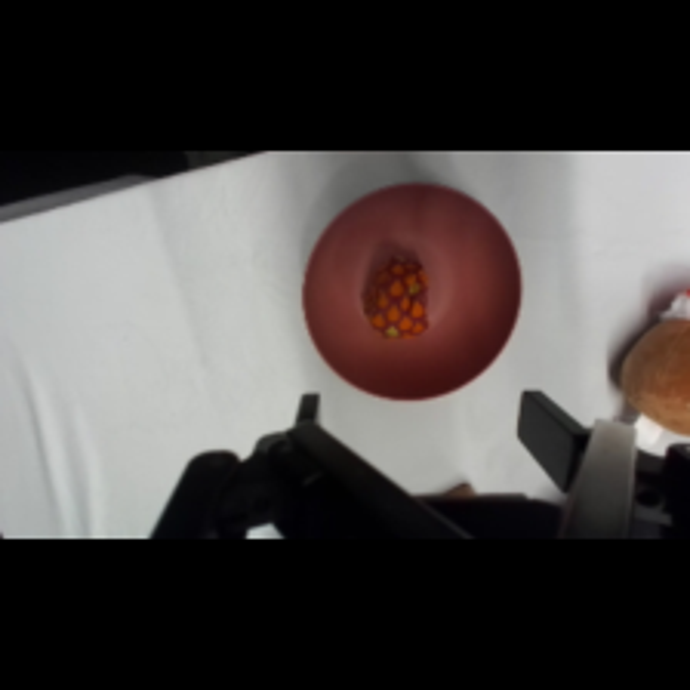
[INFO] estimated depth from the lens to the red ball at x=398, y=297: 29.9cm.
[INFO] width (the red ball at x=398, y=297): 4.8cm.
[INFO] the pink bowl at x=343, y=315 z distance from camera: 34.7cm.
